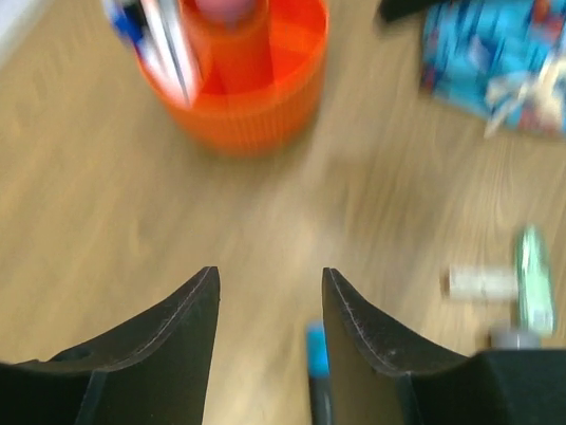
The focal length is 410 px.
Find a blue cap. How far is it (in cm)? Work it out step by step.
Location: (317, 349)
Endpoints: (313, 323), (319, 377)
Apparent span = √((319 − 313)² + (377 − 323)²) = 54 px
Real span ≈ 4.2 cm
Depth = focal length × real span ÷ apparent span = 410 × 4.2 ÷ 54 = 31.9 cm
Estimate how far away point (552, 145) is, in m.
0.376
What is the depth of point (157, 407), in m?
0.077
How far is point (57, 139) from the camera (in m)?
0.394
